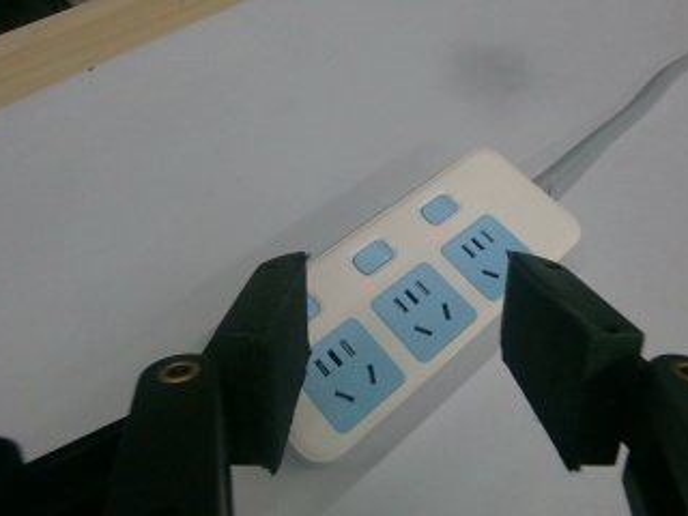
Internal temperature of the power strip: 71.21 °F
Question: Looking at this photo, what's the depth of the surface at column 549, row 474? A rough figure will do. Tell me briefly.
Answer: 194 mm, roughly.

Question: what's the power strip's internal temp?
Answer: 71.21 °F

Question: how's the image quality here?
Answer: Dim and a bit soft/grainy

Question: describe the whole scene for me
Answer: A white power strip with blue outlet panels and blue switches lies diagonally on a plain pale surface, with a grey cable running off to the upper right. Two dark gripper jaws reach in from the bottom on either side of it. A strip of light wood shows in the top left corner.

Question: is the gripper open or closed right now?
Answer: The gripper is open, with a wide gap between its two jaws.

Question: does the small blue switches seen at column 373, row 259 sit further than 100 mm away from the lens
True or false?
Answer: True

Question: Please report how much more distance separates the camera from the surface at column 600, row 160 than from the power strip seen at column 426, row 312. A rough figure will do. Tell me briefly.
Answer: 80 mm farther.

